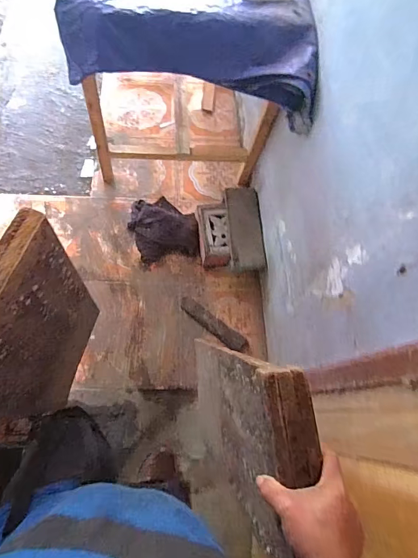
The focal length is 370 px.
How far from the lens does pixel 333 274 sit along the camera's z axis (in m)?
0.971

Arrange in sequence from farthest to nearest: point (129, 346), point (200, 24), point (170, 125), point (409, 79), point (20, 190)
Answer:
point (170, 125) > point (20, 190) > point (129, 346) > point (200, 24) > point (409, 79)

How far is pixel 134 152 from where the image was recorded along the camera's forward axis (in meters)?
1.477

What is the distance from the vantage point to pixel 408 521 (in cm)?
58.9

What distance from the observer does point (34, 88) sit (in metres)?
1.819

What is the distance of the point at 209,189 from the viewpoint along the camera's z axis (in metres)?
1.726

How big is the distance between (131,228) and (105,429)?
78.8 centimetres

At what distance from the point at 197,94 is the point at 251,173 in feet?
1.855

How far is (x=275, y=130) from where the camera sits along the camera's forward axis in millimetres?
1296

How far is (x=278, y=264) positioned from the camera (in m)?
1.341

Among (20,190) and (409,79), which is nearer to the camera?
(409,79)

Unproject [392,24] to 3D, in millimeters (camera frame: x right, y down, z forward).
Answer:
(345, -486, 691)

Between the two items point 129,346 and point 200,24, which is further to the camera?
point 129,346

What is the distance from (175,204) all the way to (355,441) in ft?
3.924

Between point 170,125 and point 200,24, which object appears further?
point 170,125

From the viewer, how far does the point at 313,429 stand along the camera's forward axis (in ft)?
1.728

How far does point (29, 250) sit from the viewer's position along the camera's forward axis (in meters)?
0.464

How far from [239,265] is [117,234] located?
53.9 cm

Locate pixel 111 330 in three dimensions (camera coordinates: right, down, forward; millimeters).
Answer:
(-389, 192, 1445)

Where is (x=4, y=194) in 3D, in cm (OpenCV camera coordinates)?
(-96.0, -39.9, 158.5)

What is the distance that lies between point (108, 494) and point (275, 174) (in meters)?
1.135

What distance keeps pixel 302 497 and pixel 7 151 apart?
1.857 m

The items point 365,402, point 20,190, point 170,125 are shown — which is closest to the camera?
point 365,402
